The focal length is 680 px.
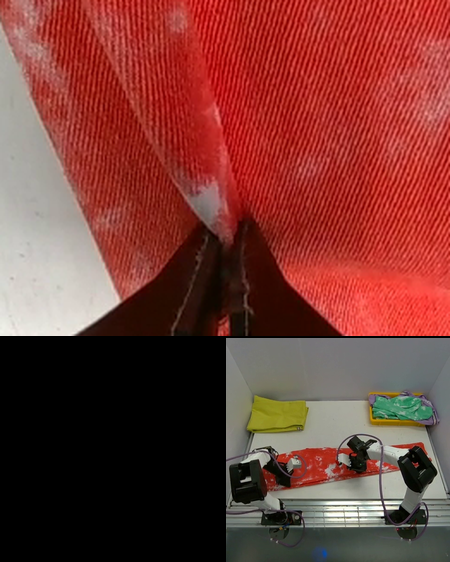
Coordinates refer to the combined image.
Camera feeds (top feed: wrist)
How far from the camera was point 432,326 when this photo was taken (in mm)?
163

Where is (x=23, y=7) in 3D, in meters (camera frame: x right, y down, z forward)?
(-0.037, -0.029, 0.123)

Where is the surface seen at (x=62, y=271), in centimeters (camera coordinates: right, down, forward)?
(-3.9, 2.5, 16.2)

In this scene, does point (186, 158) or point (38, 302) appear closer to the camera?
point (186, 158)

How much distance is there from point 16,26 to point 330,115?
62 millimetres

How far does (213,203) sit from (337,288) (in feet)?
0.13

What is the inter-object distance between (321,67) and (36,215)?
7.2 cm

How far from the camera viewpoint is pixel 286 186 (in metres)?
0.14

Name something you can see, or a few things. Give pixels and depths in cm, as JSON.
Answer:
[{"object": "cloth", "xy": [299, 119], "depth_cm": 13.4}]

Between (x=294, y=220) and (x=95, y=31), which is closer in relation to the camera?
(x=95, y=31)

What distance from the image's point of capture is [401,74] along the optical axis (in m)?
0.13

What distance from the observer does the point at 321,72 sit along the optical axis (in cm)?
12.8

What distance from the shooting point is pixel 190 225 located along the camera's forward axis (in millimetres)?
147

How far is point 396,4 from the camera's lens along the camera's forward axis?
0.12 meters

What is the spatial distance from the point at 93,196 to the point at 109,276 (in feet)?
0.09

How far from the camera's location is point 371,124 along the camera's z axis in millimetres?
132

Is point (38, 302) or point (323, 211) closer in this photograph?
point (323, 211)

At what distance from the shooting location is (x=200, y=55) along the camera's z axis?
0.419ft
